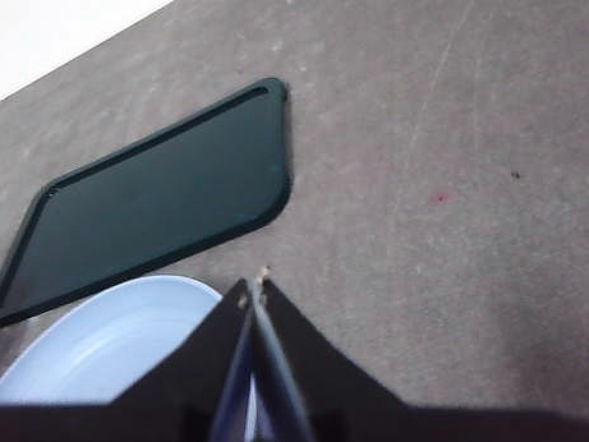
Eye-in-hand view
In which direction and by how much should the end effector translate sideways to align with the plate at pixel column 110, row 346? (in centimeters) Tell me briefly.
That's 8.9 cm left.

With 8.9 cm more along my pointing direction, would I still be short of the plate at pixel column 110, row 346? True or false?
True.

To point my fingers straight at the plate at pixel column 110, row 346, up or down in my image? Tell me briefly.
Go down to aim at the plate at pixel column 110, row 346.

